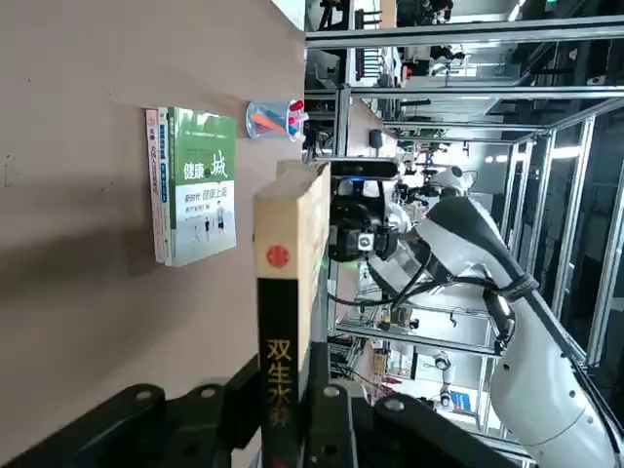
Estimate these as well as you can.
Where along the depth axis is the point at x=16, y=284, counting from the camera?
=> 38.8 centimetres
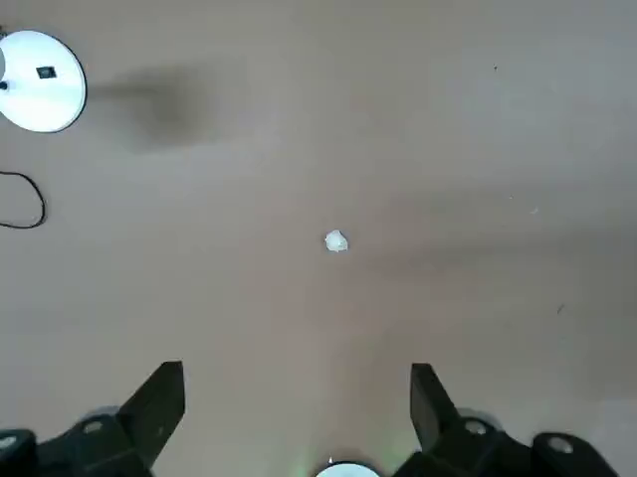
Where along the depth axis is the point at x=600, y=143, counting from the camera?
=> 57.3 centimetres
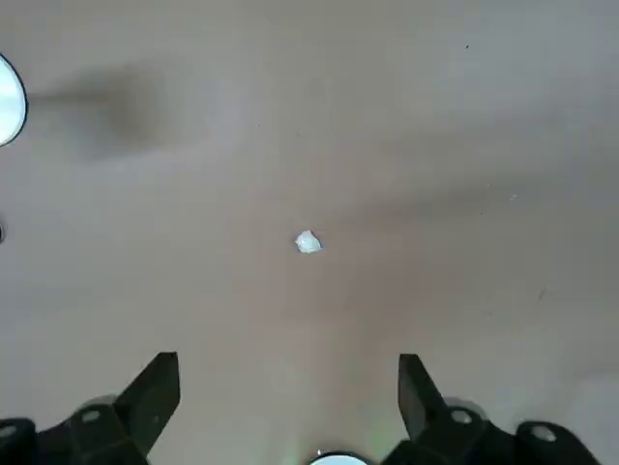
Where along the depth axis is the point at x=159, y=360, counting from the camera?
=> 12.9 centimetres
